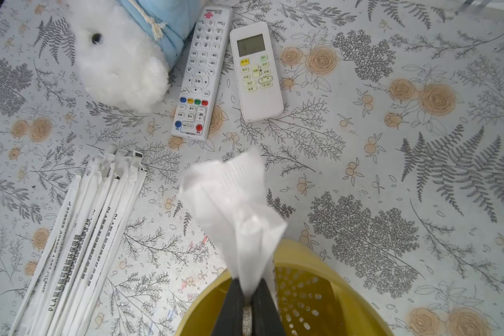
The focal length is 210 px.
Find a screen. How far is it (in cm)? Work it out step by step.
Pixel: (252, 45)
Edge pixels: (238, 49), (264, 41)
Size in pixels = √((264 − 238)² + (49 − 41)²) = 27 px
True size ≈ 3.6 cm
Depth = focal length × true size ÷ size in pixels = 210 × 3.6 ÷ 27 = 28.0 cm
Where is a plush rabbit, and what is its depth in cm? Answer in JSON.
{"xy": [121, 61], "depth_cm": 22.7}
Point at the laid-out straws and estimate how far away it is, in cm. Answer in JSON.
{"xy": [83, 243], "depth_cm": 27.3}
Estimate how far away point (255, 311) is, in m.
0.072
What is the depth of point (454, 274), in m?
0.220
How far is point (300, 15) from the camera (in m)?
0.296
